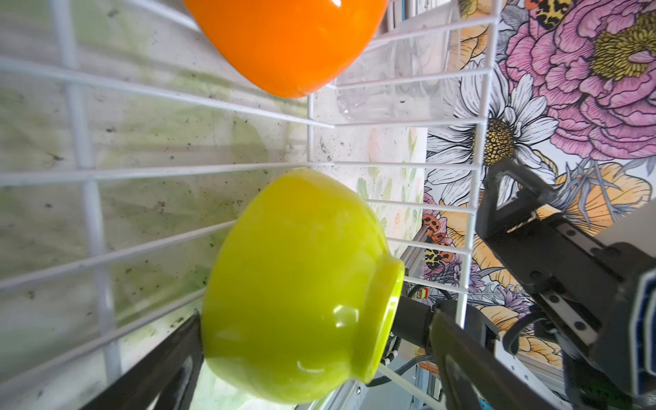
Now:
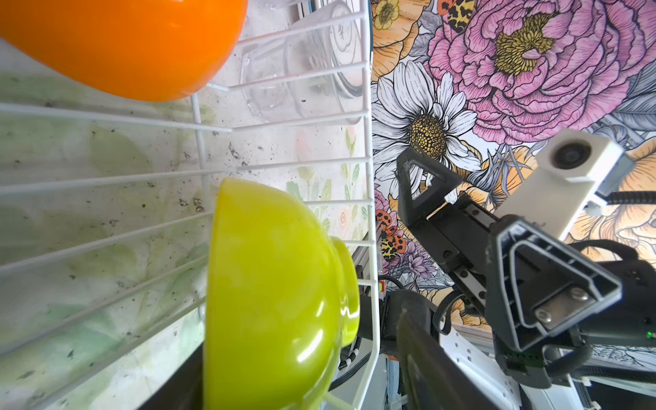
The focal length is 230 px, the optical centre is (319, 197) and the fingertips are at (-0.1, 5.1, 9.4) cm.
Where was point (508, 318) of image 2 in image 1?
[631, 362]
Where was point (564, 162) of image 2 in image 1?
out of view
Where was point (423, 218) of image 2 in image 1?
[503, 231]
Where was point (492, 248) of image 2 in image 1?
[631, 287]
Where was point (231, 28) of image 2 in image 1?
[370, 34]
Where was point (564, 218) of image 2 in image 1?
out of view
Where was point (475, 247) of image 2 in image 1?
[573, 272]
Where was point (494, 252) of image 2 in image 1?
[633, 291]
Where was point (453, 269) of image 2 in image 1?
[539, 291]
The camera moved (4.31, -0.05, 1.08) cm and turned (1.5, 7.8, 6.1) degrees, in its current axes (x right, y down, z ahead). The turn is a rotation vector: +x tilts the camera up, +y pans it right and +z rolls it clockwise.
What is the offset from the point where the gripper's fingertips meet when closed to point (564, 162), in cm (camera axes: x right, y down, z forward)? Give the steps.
In image 1: out of view, so can't triangulate
Depth by eye ~ 17.0 cm
Right of the camera ~ 18.2 cm
Down from the camera ~ -2.4 cm
From the fingertips = (right, down, depth) - fingertips = (18.2, -2.4, 17.0) - (-0.1, 5.1, 9.4) = (18.3, -7.5, 7.6) cm
Is that point where the fingertips would close? no
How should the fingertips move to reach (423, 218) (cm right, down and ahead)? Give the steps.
In image 1: (503, 231)
Lens distortion: small
With the camera's turn undone = (503, 231) rotated by (-1.5, -7.8, -6.1) degrees = (459, 217)
Disparity in x = 459 - 423 = 36 px
Pixels from centre = 459 - 319 = 140 px
Depth = (focal length * move right - pixels from centre * move ahead) / disparity = (230 * 4.31 - 140 * 1.08) / 36 = (991.3 - 151.2) / 36 = 840.1 / 36 = 23.3 cm
Right of the camera = (x - centre x) * depth / focal length = (423 - 319) * 23.3 / 230 = 10.5 cm
Down from the camera = (y - centre y) * depth / focal length = (218 - 197) * 23.3 / 230 = 2.1 cm
From the fingertips = (right, down, depth) - fingertips = (10.5, 2.1, 23.3) - (-0.1, 5.1, 9.4) = (10.6, -3.0, 13.9) cm
Is that point where the fingertips would close? no
